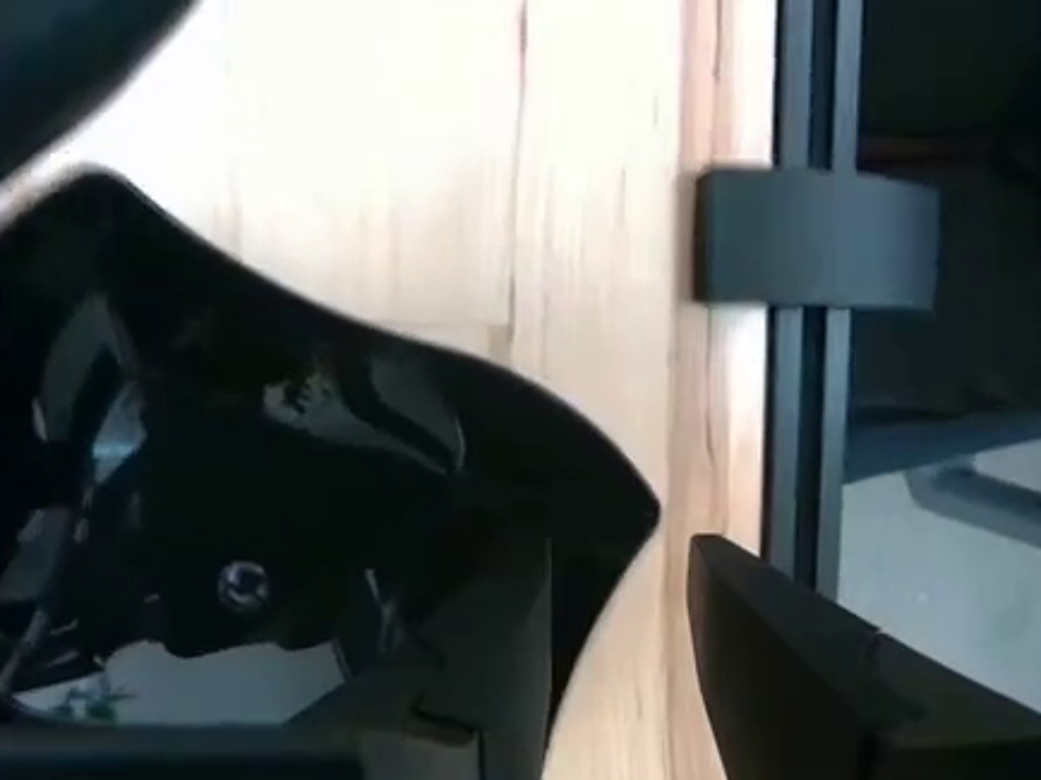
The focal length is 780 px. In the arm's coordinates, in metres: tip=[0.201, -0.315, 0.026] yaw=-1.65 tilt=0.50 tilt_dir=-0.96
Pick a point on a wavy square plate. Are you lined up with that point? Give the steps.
Wavy square plate: at (214, 481)
Where the gripper would land: (533, 537)
Error right in the image: about -0.053 m
Error up in the image: about 0.013 m
Image right, in the arm's axes = (cos(yaw), sin(yaw)) = (cos(-1.65), sin(-1.65)) = (-0.079, -0.997)
Image up, in the arm's axes = (-sin(yaw), cos(yaw)) = (0.997, -0.079)
Move = error right * image right + error up * image up = -0.053 * (-0.079, -0.997) + 0.013 * (0.997, -0.079) = (0.017, 0.052) m
Goal = tip + move = (0.201, -0.315) + (0.017, 0.052) = (0.218, -0.263) m
Length of the move = sqrt(0.017^2 + 0.052^2) = 0.055 m
Lined up (within 0.02 m)? 0.055 >= 0.02, so no
